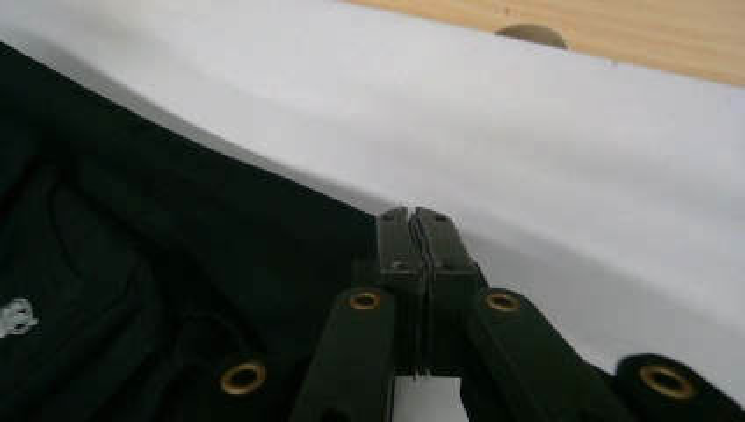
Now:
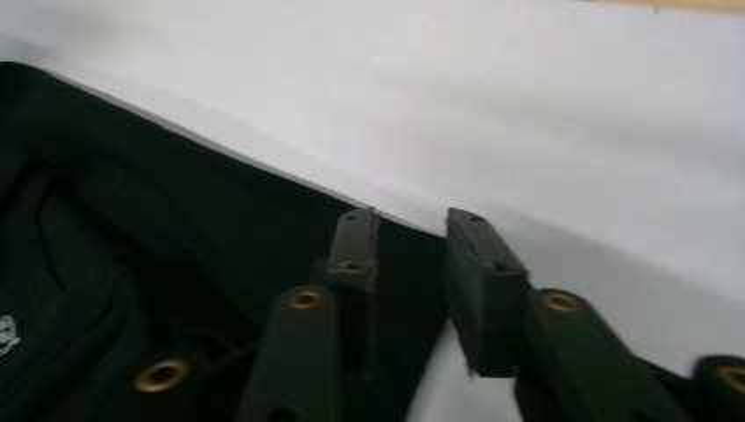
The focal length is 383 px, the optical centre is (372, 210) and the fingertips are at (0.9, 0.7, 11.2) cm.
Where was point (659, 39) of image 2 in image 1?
[615, 87]
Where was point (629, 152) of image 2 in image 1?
[587, 177]
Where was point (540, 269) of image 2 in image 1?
[512, 273]
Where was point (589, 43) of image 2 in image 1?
[560, 85]
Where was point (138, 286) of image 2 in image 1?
[155, 272]
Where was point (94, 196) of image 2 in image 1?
[98, 187]
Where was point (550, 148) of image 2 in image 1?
[523, 170]
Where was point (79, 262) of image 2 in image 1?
[95, 250]
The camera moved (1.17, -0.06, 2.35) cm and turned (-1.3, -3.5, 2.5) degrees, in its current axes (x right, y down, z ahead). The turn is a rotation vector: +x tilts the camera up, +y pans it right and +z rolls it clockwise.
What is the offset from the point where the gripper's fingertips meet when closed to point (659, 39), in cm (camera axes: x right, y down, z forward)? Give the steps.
Match in image 1: (615, 87)
Lens distortion: small
With the camera's turn undone = (615, 87) rotated by (1.3, 3.5, -2.5) degrees = (645, 60)
Shift in y = 60 - 39 = 21 px
Pixels from centre = 60 - 210 = -150 px
Depth = (focal length * move down - pixels from centre * move ahead) / shift = (383 * (-0.06) - (-150) * 2.35) / 21 = (-22.98 - (-352.5)) / 21 = 329.52 / 21 = 15.7 cm
Right of the camera ~ 11.9 cm
Down from the camera ~ -7.1 cm
From the fingertips = (right, down, depth) - fingertips = (11.9, -7.1, 15.7) - (0.9, 0.7, 11.2) = (11.0, -7.8, 4.5) cm
Between the fingers? no
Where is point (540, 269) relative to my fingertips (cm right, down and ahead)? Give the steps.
Match in image 1: (512, 273)
Lens distortion: small
With the camera's turn undone = (512, 273) rotated by (1.3, 3.5, -2.5) degrees = (541, 259)
Shift in y = 259 - 269 = -10 px
Pixels from centre = 259 - 210 = 49 px
Depth = (focal length * move down - pixels from centre * move ahead) / shift = (383 * (-0.06) - 49 * 2.35) / (-10) = (-22.98 - 115.15) / (-10) = -138.13 / (-10) = 13.8 cm
Right of the camera = (x - centre x) * depth / focal length = (540 - 372) * 13.8 / 383 = 6.1 cm
Down from the camera = (y - centre y) * depth / focal length = (269 - 210) * 13.8 / 383 = 2.1 cm
From the fingertips = (right, down, depth) - fingertips = (6.1, 2.1, 13.8) - (0.9, 0.7, 11.2) = (5.2, 1.4, 2.6) cm
Between the fingers? no
